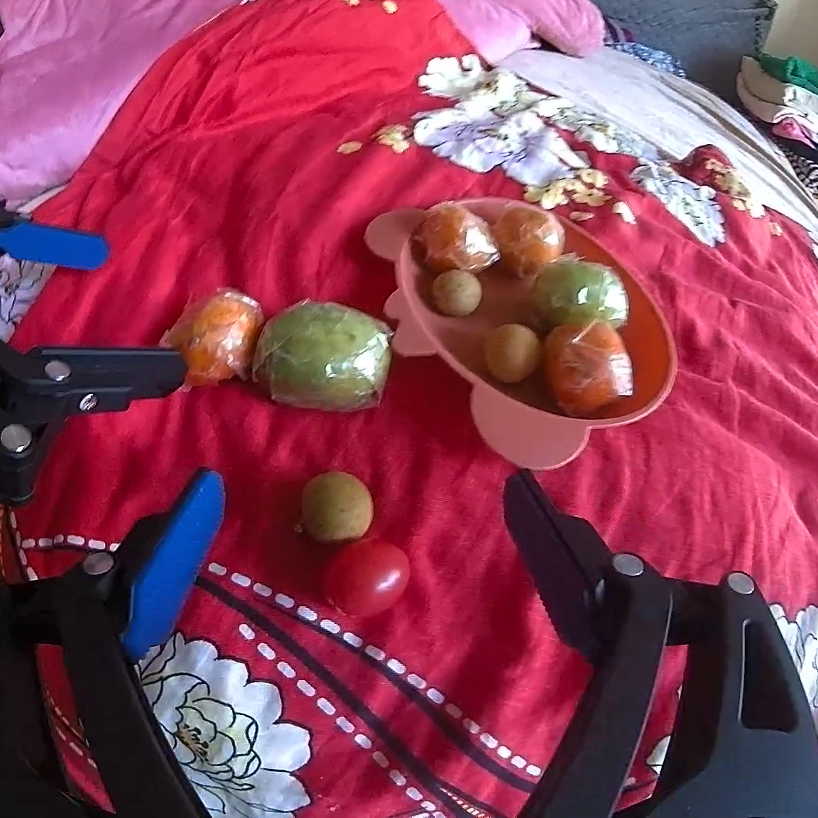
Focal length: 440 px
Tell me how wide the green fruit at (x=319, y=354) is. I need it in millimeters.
Around 52 millimeters across.
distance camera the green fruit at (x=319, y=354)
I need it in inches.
Around 6.4 inches.
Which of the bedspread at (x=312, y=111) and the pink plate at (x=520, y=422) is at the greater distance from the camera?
the bedspread
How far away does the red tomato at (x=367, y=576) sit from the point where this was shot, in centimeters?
It's about 12.5 centimeters away.
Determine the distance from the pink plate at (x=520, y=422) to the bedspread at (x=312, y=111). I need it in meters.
Close to 0.337 meters.
